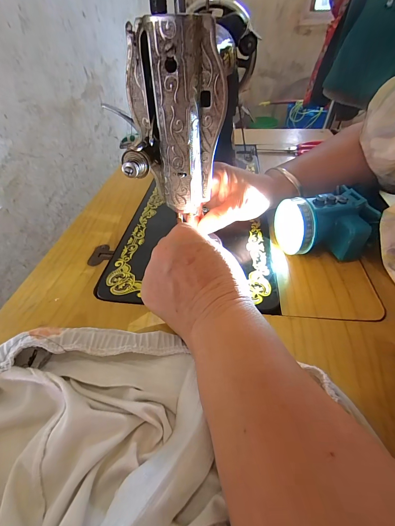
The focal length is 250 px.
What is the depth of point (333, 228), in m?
0.234
